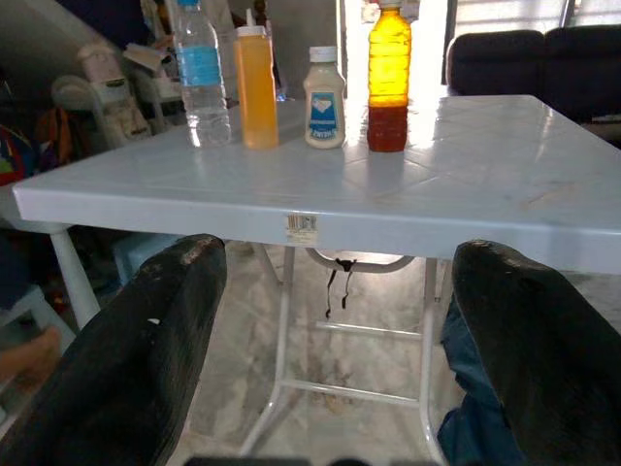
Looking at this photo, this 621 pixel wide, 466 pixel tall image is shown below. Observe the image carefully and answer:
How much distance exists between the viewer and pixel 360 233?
35.2cm

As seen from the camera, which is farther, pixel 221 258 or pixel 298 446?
pixel 298 446

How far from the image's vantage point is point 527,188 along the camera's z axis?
0.386m

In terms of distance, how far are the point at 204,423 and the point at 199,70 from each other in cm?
87.2

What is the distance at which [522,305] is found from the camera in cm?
7.1

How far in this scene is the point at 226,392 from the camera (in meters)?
1.097

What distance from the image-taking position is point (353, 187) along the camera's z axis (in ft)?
1.365

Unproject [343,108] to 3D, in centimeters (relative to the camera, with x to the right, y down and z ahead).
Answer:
(4.2, -17.1, 53.8)

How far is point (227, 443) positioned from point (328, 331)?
446 millimetres

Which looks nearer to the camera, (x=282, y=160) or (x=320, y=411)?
(x=282, y=160)

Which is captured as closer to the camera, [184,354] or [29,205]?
[184,354]

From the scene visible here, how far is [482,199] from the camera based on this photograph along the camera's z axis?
36.8cm

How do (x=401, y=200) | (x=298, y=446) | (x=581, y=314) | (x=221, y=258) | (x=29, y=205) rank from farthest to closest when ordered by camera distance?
(x=298, y=446) > (x=29, y=205) > (x=401, y=200) > (x=221, y=258) > (x=581, y=314)

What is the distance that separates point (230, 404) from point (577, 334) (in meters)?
1.126

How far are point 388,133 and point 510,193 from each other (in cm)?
19.0

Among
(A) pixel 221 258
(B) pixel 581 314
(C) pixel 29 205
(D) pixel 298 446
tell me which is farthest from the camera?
(D) pixel 298 446

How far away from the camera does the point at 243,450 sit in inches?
35.23

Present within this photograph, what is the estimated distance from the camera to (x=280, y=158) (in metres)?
0.524

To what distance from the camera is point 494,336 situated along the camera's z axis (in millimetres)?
82

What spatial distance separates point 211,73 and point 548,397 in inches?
22.70

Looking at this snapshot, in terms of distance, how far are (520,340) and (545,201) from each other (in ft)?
1.093

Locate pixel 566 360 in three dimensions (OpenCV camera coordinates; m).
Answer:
(0.039, 0.020, 0.060)

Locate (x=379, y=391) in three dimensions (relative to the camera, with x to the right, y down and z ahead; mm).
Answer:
(181, 422, 1046)
